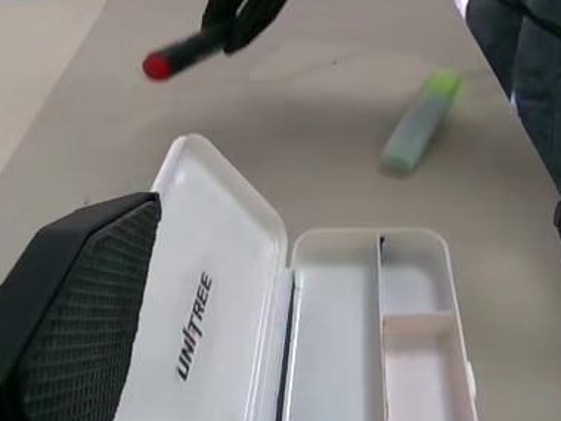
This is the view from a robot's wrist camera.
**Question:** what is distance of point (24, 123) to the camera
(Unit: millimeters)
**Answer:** 492 mm.

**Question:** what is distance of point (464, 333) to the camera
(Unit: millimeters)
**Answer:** 276 mm.

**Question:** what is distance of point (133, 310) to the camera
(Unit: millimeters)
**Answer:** 92 mm.

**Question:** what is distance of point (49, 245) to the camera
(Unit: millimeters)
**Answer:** 75 mm.

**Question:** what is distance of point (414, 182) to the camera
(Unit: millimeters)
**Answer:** 371 mm.

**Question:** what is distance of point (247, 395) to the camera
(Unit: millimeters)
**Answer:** 243 mm.

